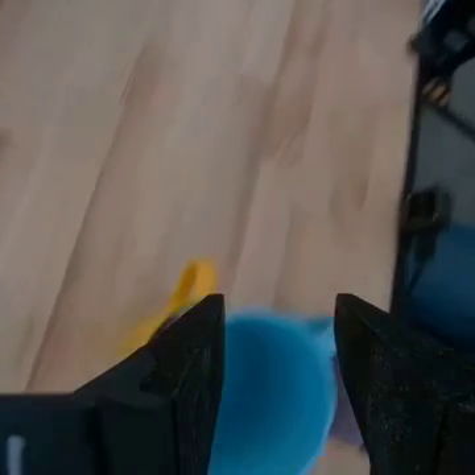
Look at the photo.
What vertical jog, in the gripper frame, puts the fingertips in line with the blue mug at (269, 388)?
Move the gripper 10 centimeters down.
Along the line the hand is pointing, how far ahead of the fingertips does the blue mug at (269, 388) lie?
The blue mug at (269, 388) is 9 centimeters ahead.
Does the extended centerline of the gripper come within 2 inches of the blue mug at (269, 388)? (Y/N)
N
